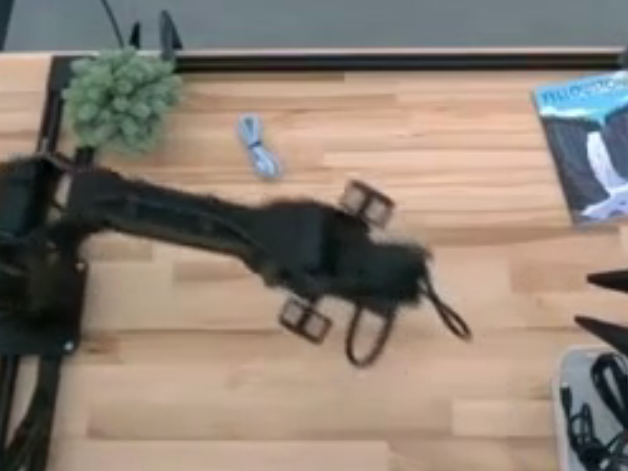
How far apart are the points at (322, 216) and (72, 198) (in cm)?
21.2
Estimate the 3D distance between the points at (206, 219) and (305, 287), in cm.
11.1
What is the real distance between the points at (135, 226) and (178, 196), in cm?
4.4
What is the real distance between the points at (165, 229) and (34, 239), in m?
0.108
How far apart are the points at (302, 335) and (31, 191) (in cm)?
32.9
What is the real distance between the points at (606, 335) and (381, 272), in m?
0.213
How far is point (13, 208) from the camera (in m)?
0.684
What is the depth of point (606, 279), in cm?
76.3
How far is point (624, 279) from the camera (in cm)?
75.2
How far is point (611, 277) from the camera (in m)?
0.755
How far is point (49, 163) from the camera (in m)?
0.709
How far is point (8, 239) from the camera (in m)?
0.675
